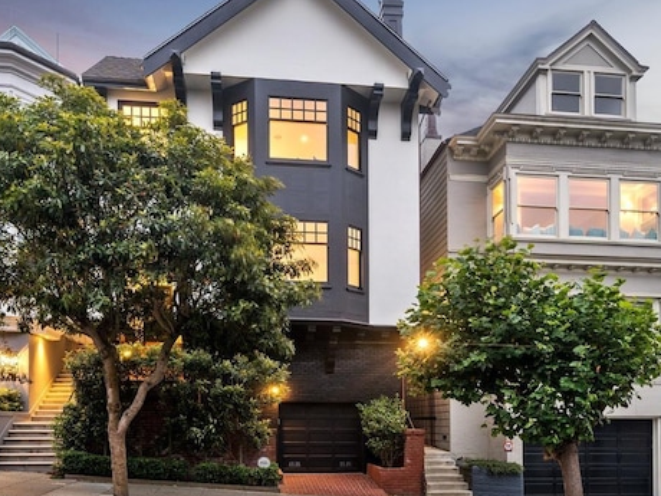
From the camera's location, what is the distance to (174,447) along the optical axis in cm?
1872

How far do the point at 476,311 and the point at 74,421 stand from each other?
33.8ft

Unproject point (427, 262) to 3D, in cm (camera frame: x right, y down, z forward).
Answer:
(338, 49, 2563)

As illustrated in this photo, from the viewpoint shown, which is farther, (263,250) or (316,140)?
(316,140)

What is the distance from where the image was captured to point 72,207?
12.9 meters

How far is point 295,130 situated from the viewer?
2121cm

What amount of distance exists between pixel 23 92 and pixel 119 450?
12.8 metres

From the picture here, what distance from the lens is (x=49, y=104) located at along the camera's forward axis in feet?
43.9

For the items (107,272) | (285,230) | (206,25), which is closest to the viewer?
(107,272)

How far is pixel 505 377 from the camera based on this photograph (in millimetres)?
15663

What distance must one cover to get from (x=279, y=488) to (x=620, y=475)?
10652 millimetres

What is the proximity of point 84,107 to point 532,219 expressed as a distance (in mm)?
14260

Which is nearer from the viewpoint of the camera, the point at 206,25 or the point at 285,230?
the point at 285,230

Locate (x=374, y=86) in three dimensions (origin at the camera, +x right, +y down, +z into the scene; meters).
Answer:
(1.30, -4.78, 21.53)

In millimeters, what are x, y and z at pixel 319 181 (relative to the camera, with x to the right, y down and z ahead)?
(-315, -1916, 21031)

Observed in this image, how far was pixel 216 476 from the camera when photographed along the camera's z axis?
60.2ft

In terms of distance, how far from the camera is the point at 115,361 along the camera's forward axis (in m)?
14.8

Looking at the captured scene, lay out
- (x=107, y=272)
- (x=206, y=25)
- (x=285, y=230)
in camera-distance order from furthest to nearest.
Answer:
1. (x=206, y=25)
2. (x=285, y=230)
3. (x=107, y=272)

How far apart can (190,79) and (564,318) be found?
41.1 ft

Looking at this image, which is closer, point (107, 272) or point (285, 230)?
point (107, 272)

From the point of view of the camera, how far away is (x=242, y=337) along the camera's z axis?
15.1 m

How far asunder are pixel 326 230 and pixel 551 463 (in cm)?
950

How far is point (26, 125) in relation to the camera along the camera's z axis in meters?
12.9
